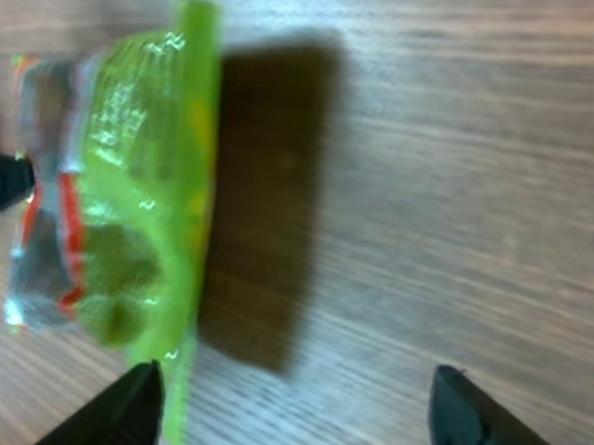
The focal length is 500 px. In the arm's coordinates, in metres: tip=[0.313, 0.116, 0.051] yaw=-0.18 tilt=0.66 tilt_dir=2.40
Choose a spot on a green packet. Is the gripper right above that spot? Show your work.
Green packet: at (143, 150)
Going straight down, the gripper lands at: (414, 304)
Gap right in the picture ≈ -0.075 m
Gap up in the picture ≈ 0.045 m
Picture right, in the arm's axes = (cos(yaw), sin(yaw)) = (cos(-0.18), sin(-0.18)) = (0.984, -0.179)
Picture up, in the arm's axes = (-sin(yaw), cos(yaw)) = (0.179, 0.984)
Move = gap right · picture right + gap up · picture up = -0.075 · (0.984, -0.179) + 0.045 · (0.179, 0.984) = (-0.066, 0.058) m
Target = tip + move = (0.313, 0.116) + (-0.066, 0.058) = (0.247, 0.174) m
Distance to move = √((-0.066)² + 0.058²) = 0.088 m
Lined up (within 0.02 m)? 0.088 ≥ 0.02, so no
